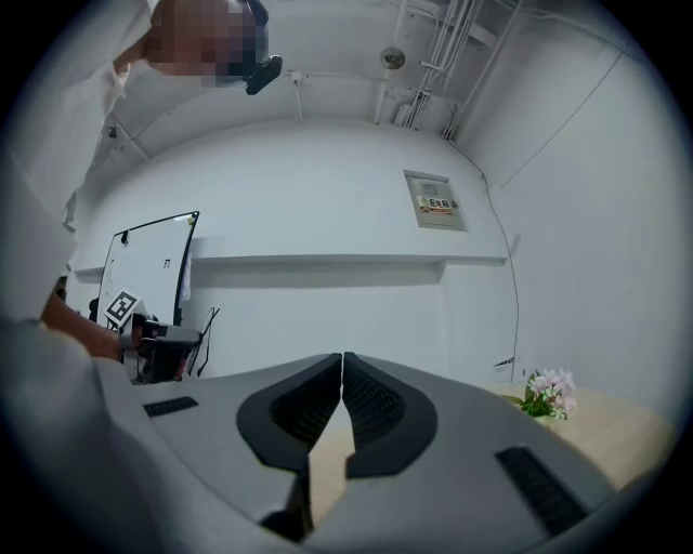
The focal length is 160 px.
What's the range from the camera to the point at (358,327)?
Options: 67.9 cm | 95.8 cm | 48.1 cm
95.8 cm
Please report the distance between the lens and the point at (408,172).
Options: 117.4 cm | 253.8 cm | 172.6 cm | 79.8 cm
117.4 cm
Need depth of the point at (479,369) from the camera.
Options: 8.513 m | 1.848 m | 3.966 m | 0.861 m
0.861 m
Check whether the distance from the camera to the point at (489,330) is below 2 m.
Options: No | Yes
Yes
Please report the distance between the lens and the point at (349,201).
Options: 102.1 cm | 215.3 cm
102.1 cm
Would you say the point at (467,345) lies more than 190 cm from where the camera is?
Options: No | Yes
No
